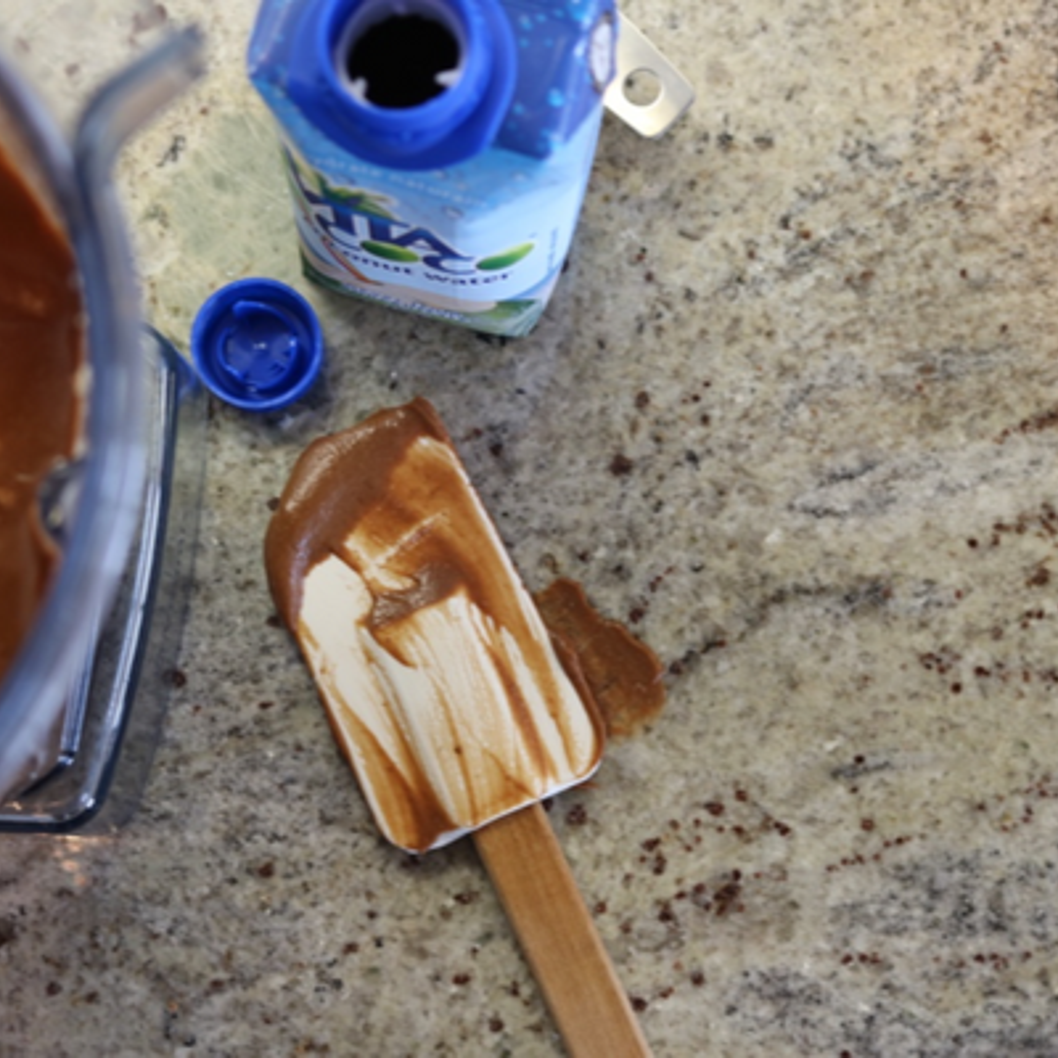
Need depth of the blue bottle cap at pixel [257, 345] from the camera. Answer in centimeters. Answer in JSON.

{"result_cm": 35}

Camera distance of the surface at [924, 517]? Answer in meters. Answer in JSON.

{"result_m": 0.35}

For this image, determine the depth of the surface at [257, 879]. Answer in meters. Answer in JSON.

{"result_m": 0.34}

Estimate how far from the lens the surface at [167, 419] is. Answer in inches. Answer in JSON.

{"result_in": 13}

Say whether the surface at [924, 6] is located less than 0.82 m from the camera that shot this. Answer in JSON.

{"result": true}

